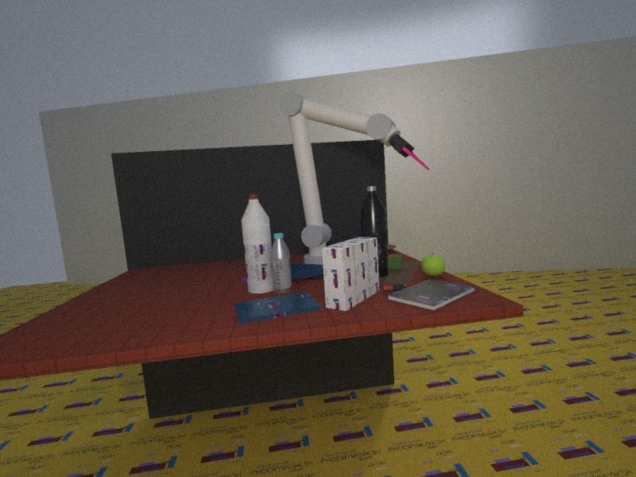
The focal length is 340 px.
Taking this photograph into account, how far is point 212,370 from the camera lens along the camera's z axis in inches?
69.21

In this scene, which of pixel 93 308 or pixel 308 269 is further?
pixel 308 269

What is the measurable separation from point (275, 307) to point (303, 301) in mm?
78

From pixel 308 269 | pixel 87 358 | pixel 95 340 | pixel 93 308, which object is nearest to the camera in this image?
pixel 87 358

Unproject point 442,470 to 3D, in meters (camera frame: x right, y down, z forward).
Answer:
(0.478, 0.890, 1.304)

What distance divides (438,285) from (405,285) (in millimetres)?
96

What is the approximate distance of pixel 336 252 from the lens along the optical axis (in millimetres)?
848

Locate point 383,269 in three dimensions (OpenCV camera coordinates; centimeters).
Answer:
(22.4, 10.5, 116.3)

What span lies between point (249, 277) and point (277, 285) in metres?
0.10

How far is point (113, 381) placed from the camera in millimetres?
2142

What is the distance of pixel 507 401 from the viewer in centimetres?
168.8

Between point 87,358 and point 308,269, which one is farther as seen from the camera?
point 308,269

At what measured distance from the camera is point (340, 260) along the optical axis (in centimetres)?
84.4

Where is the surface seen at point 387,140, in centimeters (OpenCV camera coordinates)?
(26.9, -37.9, 131.2)

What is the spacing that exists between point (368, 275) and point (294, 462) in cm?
95.7

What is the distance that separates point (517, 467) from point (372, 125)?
1421mm

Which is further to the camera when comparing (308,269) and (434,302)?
(308,269)

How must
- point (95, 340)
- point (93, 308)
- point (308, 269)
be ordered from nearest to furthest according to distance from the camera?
point (95, 340) < point (93, 308) < point (308, 269)

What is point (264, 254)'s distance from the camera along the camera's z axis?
1.06m

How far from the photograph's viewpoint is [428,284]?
3.282 feet

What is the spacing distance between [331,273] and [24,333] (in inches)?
31.23

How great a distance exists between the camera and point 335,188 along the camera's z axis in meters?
1.73

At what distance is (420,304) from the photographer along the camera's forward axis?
2.782 feet
